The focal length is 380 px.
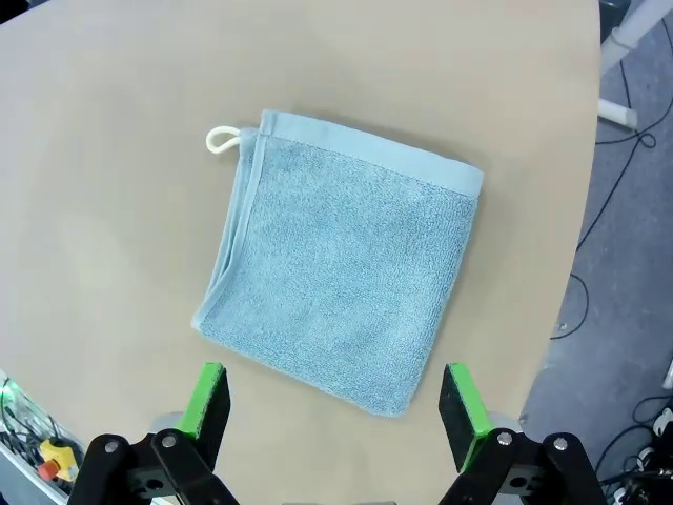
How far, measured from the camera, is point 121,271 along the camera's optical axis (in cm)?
32.9

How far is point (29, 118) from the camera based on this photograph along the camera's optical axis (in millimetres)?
361

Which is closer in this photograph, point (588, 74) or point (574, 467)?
point (574, 467)

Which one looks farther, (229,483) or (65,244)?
(65,244)

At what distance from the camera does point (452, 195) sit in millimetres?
217

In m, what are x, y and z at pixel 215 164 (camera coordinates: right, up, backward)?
(-0.100, 0.077, -0.292)

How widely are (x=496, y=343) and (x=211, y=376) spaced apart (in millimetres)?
205

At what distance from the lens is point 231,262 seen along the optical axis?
270 mm

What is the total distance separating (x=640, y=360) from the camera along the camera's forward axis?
0.96 meters

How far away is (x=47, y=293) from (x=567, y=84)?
0.57 meters

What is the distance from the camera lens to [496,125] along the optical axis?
0.781 feet

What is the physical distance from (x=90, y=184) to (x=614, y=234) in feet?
4.18

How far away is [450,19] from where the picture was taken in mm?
237

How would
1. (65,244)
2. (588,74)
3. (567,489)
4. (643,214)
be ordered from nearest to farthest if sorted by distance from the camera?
1. (567,489)
2. (588,74)
3. (65,244)
4. (643,214)

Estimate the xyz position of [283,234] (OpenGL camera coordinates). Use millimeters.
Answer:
(-38, 18, -261)

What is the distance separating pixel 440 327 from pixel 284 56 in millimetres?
238

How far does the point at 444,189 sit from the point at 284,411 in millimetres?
215

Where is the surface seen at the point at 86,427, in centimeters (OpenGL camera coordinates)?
(-32.2, -21.5, -37.9)

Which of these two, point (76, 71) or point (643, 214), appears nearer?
point (76, 71)

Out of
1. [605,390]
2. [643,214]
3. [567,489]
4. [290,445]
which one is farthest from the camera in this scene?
[605,390]

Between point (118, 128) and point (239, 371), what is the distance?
0.26 metres

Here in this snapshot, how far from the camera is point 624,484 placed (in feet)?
3.19

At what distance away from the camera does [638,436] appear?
3.178ft
